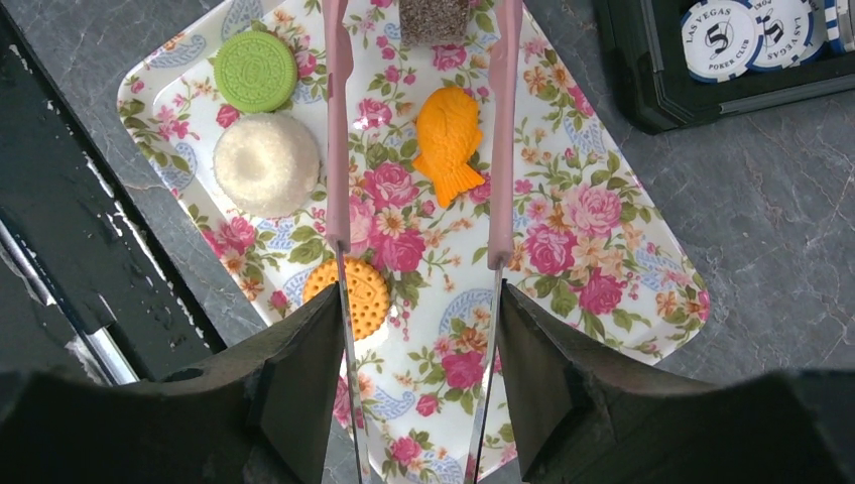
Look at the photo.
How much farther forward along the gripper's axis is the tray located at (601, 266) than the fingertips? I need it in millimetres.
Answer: roughly 69 millimetres
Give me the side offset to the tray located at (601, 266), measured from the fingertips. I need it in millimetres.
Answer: 104 millimetres right
